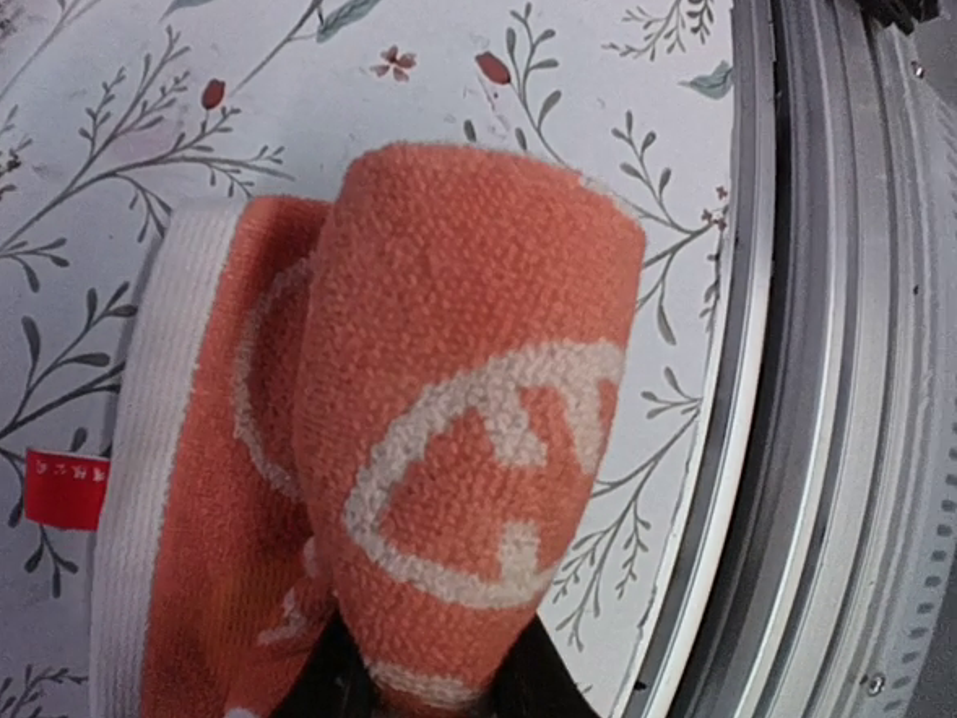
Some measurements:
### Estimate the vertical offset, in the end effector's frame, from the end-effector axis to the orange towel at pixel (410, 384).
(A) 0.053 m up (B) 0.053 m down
A

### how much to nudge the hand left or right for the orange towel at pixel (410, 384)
0.003 m left

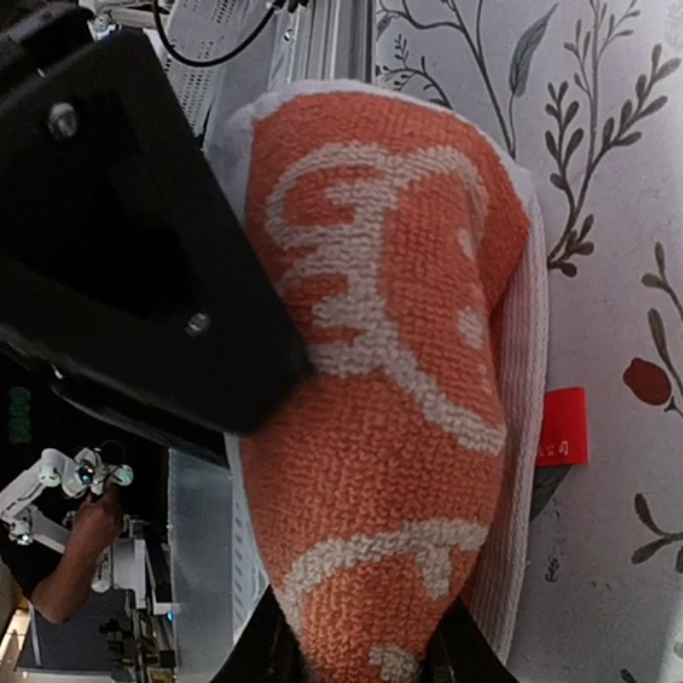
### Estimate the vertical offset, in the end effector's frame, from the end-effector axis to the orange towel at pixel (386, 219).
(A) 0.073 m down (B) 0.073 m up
B

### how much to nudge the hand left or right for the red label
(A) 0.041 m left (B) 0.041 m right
B

